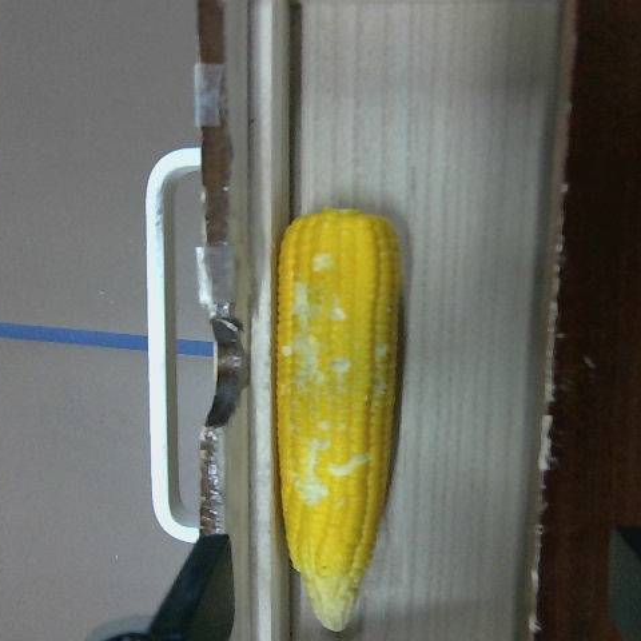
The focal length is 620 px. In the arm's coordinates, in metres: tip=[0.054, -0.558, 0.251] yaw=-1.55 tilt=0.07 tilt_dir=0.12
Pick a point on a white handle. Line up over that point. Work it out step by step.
White handle: at (179, 163)
Where the gripper would land: (403, 460)
Offset right in the image ~ -0.088 m
Offset up in the image ~ 0.120 m
Image right, in the arm's axes = (cos(yaw), sin(yaw)) = (cos(-1.55), sin(-1.55)) = (0.021, -1.000)
Image up, in the arm's axes = (-sin(yaw), cos(yaw)) = (1.000, 0.021)
Move = offset right * image right + offset up * image up = -0.088 * (0.021, -1.000) + 0.120 * (1.000, 0.021) = (0.118, 0.091) m
Target = tip + move = (0.054, -0.558) + (0.118, 0.091) = (0.172, -0.467) m
Length of the move = sqrt(0.118**2 + 0.091**2) = 0.149 m
Lined up before moving (within 0.02 m)? 0.149 >= 0.02, so no
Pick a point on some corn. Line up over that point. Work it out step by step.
Corn: at (339, 261)
Where the gripper would land: (403, 460)
Offset right in the image ~ -0.022 m
Offset up in the image ~ 0.077 m
Image right, in the arm's axes = (cos(yaw), sin(yaw)) = (cos(-1.55), sin(-1.55)) = (0.021, -1.000)
Image up, in the arm's axes = (-sin(yaw), cos(yaw)) = (1.000, 0.021)
Move = offset right * image right + offset up * image up = -0.022 * (0.021, -1.000) + 0.077 * (1.000, 0.021) = (0.077, 0.024) m
Target = tip + move = (0.054, -0.558) + (0.077, 0.024) = (0.131, -0.534) m
Length of the move = sqrt(0.077**2 + 0.024**2) = 0.081 m
Lined up before moving (within 0.02 m)? 0.081 >= 0.02, so no
